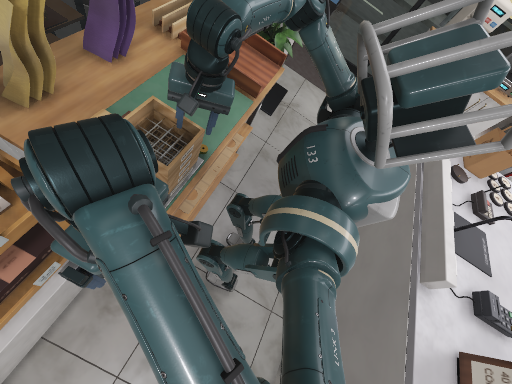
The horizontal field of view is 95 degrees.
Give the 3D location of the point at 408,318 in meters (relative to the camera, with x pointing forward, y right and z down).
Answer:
(0.836, 0.545, 0.452)

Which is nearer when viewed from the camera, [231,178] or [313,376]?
[313,376]

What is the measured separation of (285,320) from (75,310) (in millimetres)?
1329

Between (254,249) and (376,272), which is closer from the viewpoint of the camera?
(254,249)

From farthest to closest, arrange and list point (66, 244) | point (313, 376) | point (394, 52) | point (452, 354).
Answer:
point (452, 354) > point (394, 52) > point (313, 376) > point (66, 244)

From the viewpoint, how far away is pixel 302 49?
9.788 feet

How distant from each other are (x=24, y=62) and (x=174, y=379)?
84.0 cm

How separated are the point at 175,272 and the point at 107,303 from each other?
1395mm

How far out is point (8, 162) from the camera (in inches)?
24.95

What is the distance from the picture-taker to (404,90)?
0.312m

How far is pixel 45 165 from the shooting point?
0.124m

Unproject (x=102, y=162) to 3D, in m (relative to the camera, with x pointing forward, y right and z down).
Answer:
(0.138, -0.091, -0.017)

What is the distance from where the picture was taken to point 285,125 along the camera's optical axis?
226.4 centimetres

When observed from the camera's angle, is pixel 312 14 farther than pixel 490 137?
No

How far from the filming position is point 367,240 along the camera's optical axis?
129.3cm

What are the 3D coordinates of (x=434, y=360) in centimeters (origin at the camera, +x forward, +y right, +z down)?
(76.8, 58.7, 55.4)

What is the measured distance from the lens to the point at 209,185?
1.204m

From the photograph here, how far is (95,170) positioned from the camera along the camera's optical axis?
136mm

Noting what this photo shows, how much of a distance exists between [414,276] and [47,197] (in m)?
1.117

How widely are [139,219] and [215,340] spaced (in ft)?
0.266

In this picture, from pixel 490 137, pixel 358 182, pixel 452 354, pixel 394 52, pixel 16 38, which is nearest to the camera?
pixel 394 52

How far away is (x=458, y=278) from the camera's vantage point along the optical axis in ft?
3.197

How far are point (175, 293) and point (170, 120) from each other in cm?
54.7
